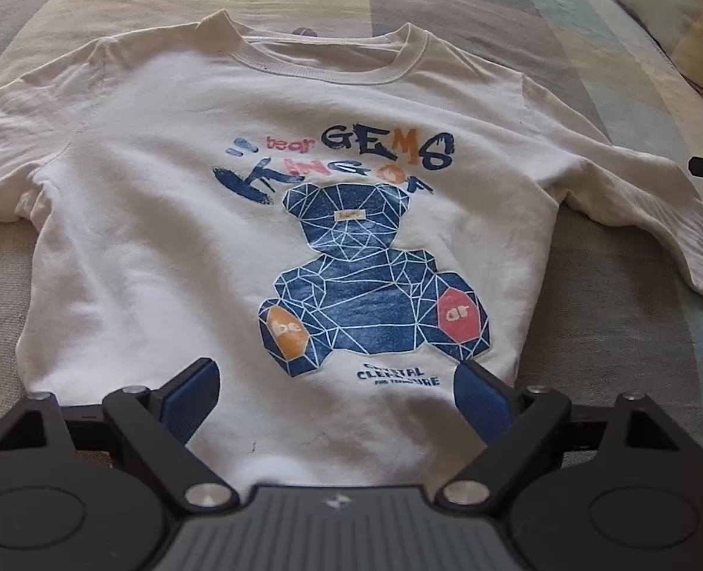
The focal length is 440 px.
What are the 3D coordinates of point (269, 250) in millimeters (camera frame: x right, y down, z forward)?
(-42, -18, 221)

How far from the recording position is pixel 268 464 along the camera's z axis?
17.2 centimetres

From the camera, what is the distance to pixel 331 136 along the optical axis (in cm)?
27.3

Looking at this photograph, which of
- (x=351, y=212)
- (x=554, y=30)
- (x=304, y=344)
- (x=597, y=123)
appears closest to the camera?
(x=304, y=344)

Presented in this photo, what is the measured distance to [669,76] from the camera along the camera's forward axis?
0.499 metres

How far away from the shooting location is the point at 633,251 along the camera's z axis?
0.949ft

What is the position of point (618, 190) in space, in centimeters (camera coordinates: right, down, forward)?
(20.0, -6.8, 27.8)

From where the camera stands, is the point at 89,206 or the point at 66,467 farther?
the point at 89,206

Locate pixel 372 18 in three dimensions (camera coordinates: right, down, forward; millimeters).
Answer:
(22, -252, 360)

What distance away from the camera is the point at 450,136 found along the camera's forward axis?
259 millimetres

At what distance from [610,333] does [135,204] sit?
0.303m

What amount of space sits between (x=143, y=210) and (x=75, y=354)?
89mm

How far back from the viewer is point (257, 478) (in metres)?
0.169

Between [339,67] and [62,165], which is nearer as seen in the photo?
[62,165]

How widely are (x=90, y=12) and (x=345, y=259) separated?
0.355m

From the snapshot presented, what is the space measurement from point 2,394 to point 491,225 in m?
0.283

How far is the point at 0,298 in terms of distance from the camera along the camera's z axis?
0.596 feet

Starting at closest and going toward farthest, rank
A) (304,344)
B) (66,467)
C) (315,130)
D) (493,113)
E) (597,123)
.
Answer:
(66,467)
(304,344)
(315,130)
(493,113)
(597,123)

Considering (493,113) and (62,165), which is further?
(493,113)

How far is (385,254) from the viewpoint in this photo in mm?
222

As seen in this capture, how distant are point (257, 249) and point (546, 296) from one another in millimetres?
173

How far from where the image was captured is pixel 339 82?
305mm

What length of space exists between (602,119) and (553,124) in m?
0.098
